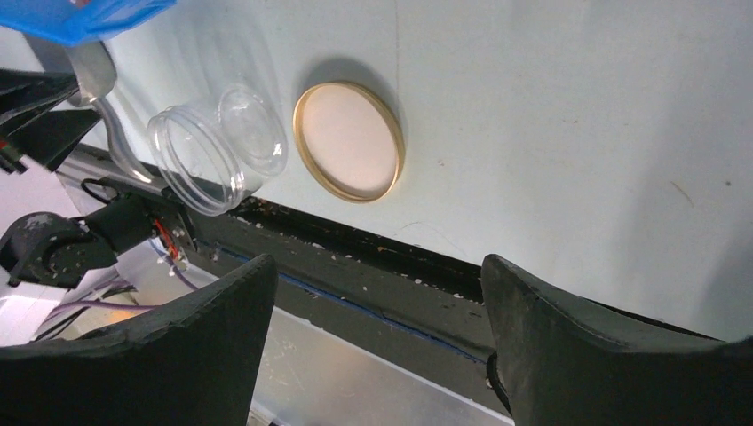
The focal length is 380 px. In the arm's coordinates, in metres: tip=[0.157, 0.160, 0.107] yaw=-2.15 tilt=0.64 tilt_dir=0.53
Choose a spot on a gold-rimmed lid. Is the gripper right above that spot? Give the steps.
Gold-rimmed lid: pixel (346, 128)
Spot straight below the gripper: (477, 158)
Gap right in the picture ≈ -0.088 m
Gap up in the picture ≈ 0.002 m
Picture right, in the arm's axes = (cos(yaw), sin(yaw)) = (cos(-2.15), sin(-2.15)) = (-0.547, -0.837)
Picture up, in the arm's axes = (-sin(yaw), cos(yaw)) = (0.837, -0.547)
Move = gap right · picture right + gap up · picture up = -0.088 · (-0.547, -0.837) + 0.002 · (0.837, -0.547) = (0.050, 0.073) m
Target = tip + move = (0.157, 0.160) + (0.050, 0.073) = (0.207, 0.233) m
Length of the move = √(0.050² + 0.073²) = 0.088 m
Lined up (within 0.02 m)? 0.088 ≥ 0.02, so no
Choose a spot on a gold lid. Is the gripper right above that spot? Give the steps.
Gold lid: pixel (338, 191)
Spot straight below the gripper: (477, 158)
Gap right in the picture ≈ -0.098 m
Gap up in the picture ≈ -0.048 m
Picture right, in the arm's axes = (cos(yaw), sin(yaw)) = (cos(-2.15), sin(-2.15)) = (-0.547, -0.837)
Picture up, in the arm's axes = (-sin(yaw), cos(yaw)) = (0.837, -0.547)
Move = gap right · picture right + gap up · picture up = -0.098 · (-0.547, -0.837) + (-0.048) · (0.837, -0.547) = (0.013, 0.108) m
Target = tip + move = (0.157, 0.160) + (0.013, 0.108) = (0.170, 0.268) m
Length of the move = √(0.013² + 0.108²) = 0.109 m
Lined up (within 0.02 m)? 0.109 ≥ 0.02, so no
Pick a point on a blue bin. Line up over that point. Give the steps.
Blue bin: pixel (71, 22)
Spot straight below the gripper: (477, 158)
Gap right in the picture ≈ -0.288 m
Gap up in the picture ≈ 0.060 m
Picture right, in the arm's axes = (cos(yaw), sin(yaw)) = (cos(-2.15), sin(-2.15)) = (-0.547, -0.837)
Picture up, in the arm's axes = (-sin(yaw), cos(yaw)) = (0.837, -0.547)
Move = gap right · picture right + gap up · picture up = -0.288 · (-0.547, -0.837) + 0.060 · (0.837, -0.547) = (0.208, 0.208) m
Target = tip + move = (0.157, 0.160) + (0.208, 0.208) = (0.365, 0.368) m
Length of the move = √(0.208² + 0.208²) = 0.294 m
Lined up before the move (within 0.02 m)? 0.294 ≥ 0.02, so no
